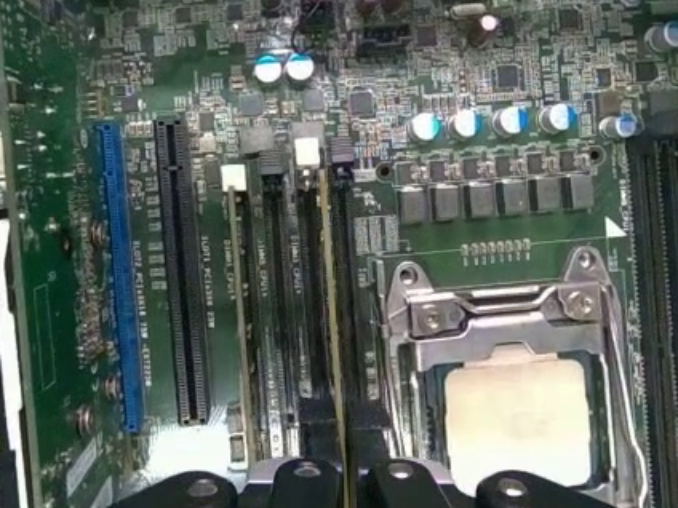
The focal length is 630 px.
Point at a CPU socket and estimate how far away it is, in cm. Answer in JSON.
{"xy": [514, 384], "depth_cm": 18.9}
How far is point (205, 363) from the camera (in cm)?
19.1
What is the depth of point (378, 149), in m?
0.19
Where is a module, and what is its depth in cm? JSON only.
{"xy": [239, 302], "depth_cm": 18.6}
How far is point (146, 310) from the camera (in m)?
0.19
